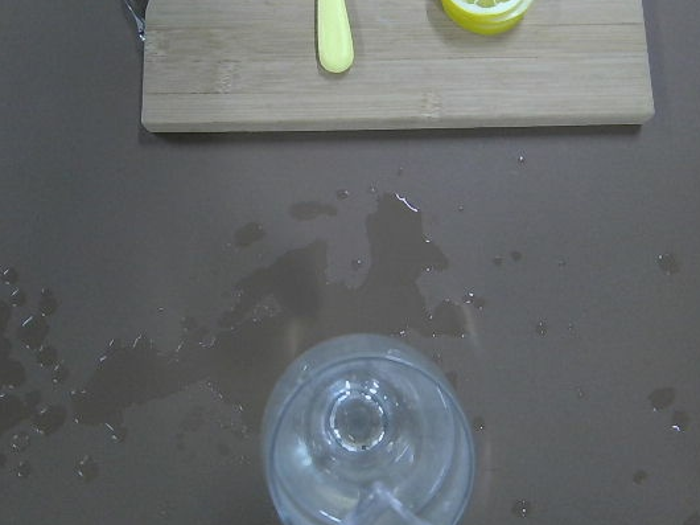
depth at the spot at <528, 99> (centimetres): 39
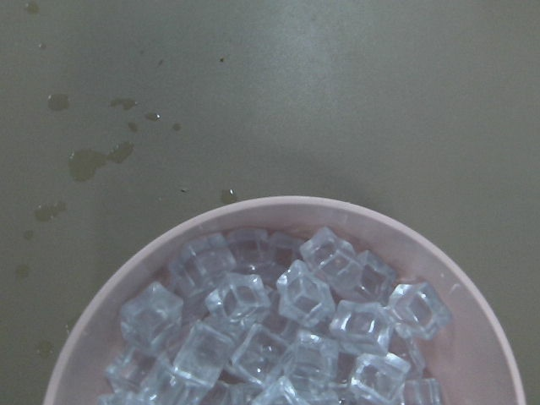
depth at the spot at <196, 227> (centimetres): 17
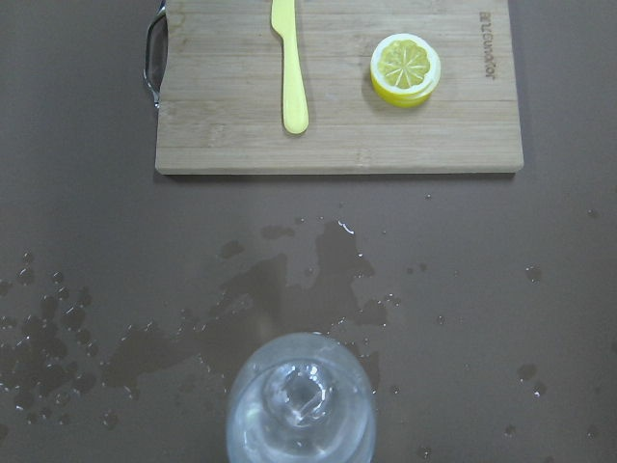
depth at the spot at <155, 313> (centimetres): 39
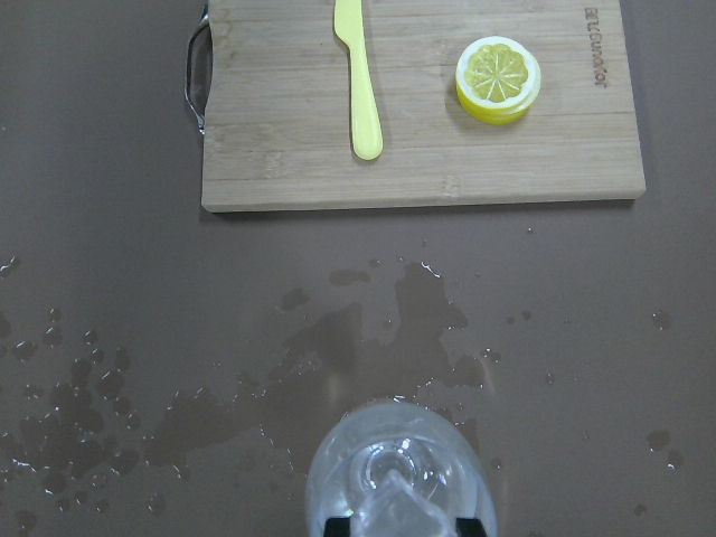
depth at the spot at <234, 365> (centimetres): 38
